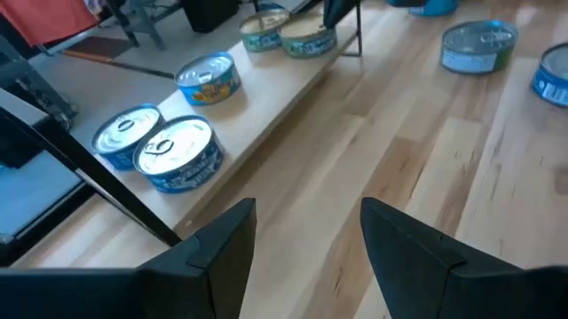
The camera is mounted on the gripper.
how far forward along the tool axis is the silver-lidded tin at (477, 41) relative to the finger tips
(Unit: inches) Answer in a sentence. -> The fingertips would draw level with the silver-lidded tin at (477, 41) after a forward move of 11.9 inches.
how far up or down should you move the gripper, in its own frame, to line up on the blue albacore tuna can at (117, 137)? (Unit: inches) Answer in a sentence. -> In the tool frame, the vertical correction needed to align with the blue albacore tuna can at (117, 137) is 1.2 inches down.
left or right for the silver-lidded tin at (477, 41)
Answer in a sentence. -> Relative to my fingers, the silver-lidded tin at (477, 41) is on my right.
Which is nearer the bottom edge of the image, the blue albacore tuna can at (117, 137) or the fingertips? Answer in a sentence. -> The fingertips are closer to the bottom edge than the blue albacore tuna can at (117, 137).
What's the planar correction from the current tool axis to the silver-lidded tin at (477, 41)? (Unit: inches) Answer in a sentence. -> To line the gripper up with the silver-lidded tin at (477, 41) in its own frame, it should move 9.3 inches to the right and 3.0 inches up.
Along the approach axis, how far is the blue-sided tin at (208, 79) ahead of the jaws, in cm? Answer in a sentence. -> The blue-sided tin at (208, 79) lies ahead of the gripper tips, along the gripper axis, by 28.7 centimetres.
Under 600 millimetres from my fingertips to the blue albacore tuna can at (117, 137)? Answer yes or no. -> yes
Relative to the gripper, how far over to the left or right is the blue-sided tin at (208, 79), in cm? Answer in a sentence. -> Lining my fingers up with the blue-sided tin at (208, 79) takes a sideways move of 11.1 centimetres to the left.
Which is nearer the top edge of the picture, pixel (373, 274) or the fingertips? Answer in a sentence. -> The fingertips are closer to the top edge than pixel (373, 274).
